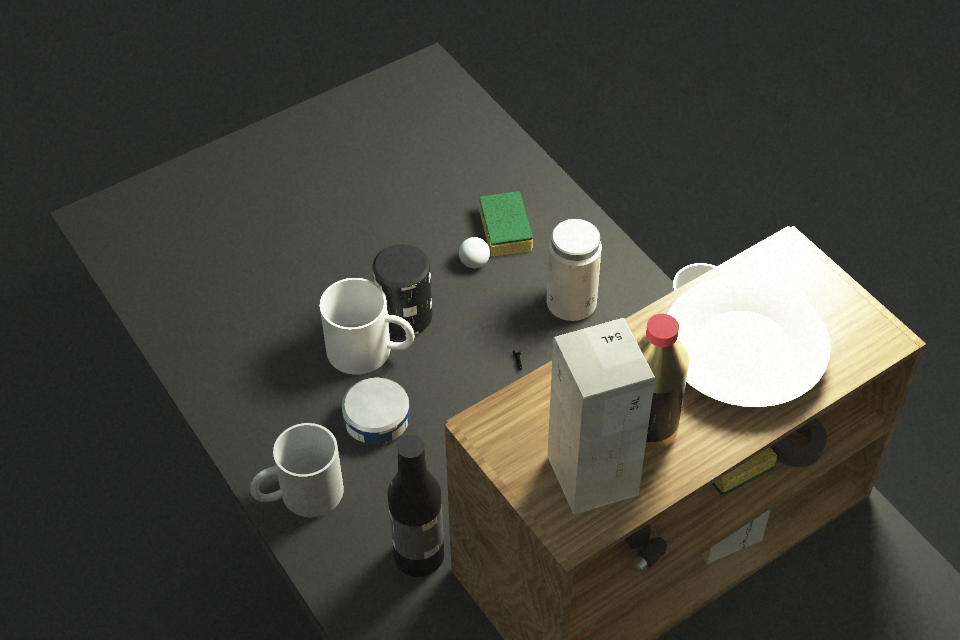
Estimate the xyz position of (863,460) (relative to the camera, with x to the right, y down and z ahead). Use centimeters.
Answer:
(45.9, 16.8, 176.3)

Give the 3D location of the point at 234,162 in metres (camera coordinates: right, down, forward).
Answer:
(-0.362, -0.232, 2.173)

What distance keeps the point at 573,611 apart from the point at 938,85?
85.40 inches

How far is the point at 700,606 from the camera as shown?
1704 millimetres

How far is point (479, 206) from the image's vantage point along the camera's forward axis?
2.10 m

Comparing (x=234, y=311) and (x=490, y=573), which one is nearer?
(x=490, y=573)

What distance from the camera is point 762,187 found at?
311.8cm

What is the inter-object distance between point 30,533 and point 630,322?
4.732 feet

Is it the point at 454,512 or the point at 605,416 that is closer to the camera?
the point at 605,416

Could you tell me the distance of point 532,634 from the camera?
1.59 m

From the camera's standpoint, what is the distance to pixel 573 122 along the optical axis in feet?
10.65

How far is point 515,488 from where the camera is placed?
1.46 meters

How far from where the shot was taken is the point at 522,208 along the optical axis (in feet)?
6.79

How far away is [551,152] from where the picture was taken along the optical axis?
318.8cm

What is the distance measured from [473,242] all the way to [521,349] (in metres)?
0.17

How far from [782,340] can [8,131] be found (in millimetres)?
2199

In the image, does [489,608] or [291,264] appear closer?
[489,608]

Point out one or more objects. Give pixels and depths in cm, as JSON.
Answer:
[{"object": "mug", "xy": [358, 311], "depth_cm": 195.5}, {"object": "ball", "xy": [474, 252], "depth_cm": 200.9}]
